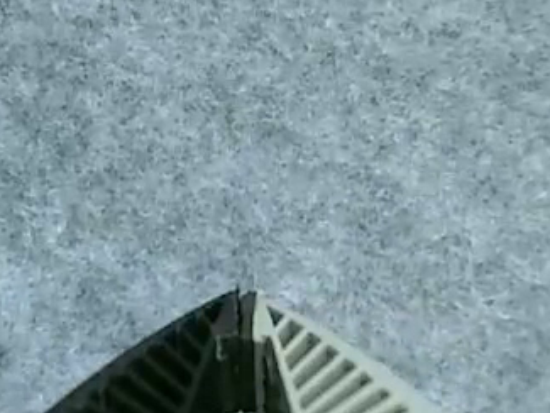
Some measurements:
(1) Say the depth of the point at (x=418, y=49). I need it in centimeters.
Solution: About 12.8 cm from the camera.
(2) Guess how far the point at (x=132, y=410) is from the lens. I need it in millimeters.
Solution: Close to 98 mm.
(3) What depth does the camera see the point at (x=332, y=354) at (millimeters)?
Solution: The camera is 109 mm from the point at (x=332, y=354).
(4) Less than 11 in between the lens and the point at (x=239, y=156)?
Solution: Yes.
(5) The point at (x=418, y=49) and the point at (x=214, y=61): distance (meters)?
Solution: roughly 0.034 m
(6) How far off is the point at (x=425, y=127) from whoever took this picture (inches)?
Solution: 5.1 in, roughly.
